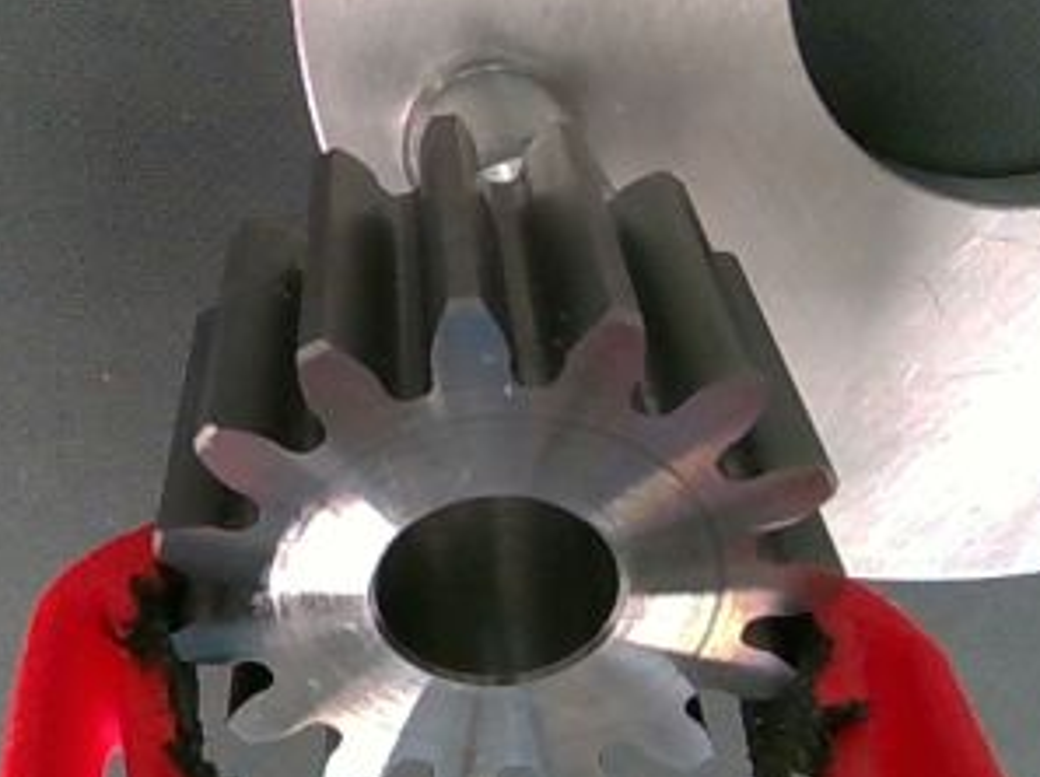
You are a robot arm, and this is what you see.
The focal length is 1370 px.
How wide is the gear seen at (498,470) where the fingers would close on it (centimeters)? Round it.
About 4 centimeters, judging by the image.

Checking: how far is the gear seen at (498,470) from my camera right now (centimeters)? Round it.
I'd estimate 8 centimeters.

